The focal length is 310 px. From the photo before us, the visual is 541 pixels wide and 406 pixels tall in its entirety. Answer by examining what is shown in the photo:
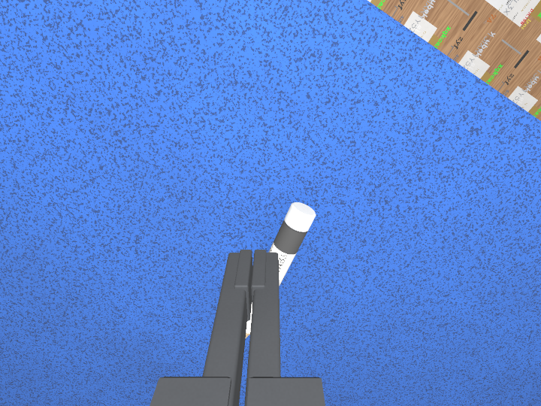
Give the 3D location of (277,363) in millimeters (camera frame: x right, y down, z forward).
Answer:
(2, 47, 91)

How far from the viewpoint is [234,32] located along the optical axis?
0.516 ft

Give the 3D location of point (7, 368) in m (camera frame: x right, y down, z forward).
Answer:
(-0.219, 0.138, 0.259)

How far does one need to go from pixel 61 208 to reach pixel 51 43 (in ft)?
0.314

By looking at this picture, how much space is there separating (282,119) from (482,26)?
1037 mm

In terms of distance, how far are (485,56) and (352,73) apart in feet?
3.375

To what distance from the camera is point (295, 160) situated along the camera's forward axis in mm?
186

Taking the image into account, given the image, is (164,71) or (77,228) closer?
(164,71)

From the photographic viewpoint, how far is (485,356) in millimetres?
259

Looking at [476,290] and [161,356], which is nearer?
[476,290]

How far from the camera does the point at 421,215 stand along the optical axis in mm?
202

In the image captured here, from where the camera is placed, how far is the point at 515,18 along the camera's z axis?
2.893ft

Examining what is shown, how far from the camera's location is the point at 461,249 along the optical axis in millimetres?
214

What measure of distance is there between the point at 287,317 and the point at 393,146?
0.146 metres

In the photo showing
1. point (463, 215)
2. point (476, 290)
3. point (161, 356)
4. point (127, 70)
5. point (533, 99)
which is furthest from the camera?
point (533, 99)

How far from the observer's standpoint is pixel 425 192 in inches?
7.70

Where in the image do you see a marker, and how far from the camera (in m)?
[289, 240], 0.190 m

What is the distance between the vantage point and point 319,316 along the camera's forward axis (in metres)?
0.238
